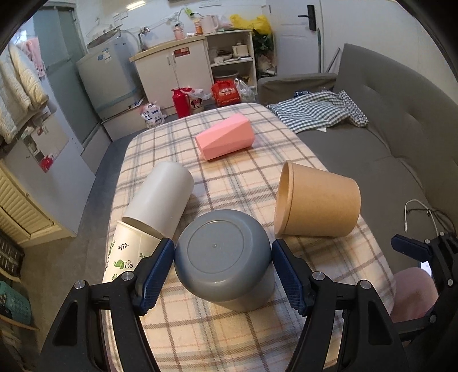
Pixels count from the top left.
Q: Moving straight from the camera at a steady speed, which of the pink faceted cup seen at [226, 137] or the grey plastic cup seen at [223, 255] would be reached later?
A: the pink faceted cup
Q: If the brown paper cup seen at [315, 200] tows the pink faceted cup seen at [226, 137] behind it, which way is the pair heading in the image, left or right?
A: right
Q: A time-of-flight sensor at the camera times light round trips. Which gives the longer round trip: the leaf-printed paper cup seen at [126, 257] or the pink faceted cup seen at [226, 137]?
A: the pink faceted cup
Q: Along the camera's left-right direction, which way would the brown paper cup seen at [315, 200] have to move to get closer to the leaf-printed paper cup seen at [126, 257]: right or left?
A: left
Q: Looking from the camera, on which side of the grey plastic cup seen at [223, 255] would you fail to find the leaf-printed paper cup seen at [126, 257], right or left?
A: right
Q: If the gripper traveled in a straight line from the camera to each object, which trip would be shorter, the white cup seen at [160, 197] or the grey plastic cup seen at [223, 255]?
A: the grey plastic cup
